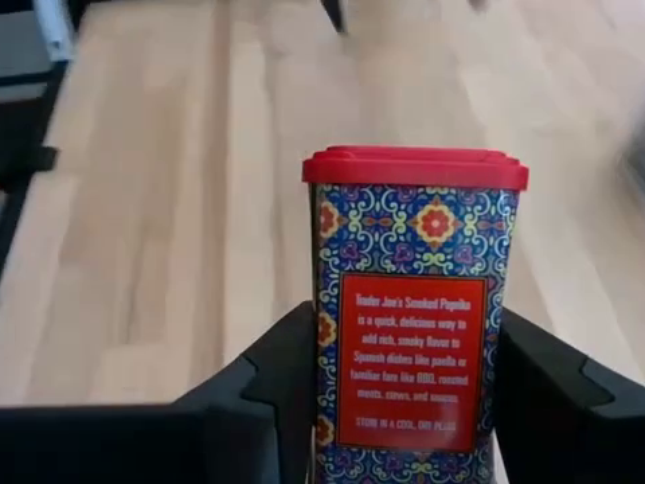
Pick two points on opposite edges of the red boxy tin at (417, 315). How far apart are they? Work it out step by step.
Physical size ≈ 3.4 cm
Endpoints: (317, 315), (500, 315)
Apparent size = 500 - 317 = 183 px
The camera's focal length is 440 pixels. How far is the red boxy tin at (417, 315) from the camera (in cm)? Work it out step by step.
Depth = focal length * physical size / apparent size = 440 * 3.4 / 183 = 8.2 cm
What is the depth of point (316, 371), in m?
0.077
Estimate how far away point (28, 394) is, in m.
0.300
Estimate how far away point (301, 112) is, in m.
0.429
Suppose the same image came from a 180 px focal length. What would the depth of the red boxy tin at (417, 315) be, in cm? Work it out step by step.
Depth = focal length * physical size / apparent size = 180 * 3.4 / 183 = 3.3 cm
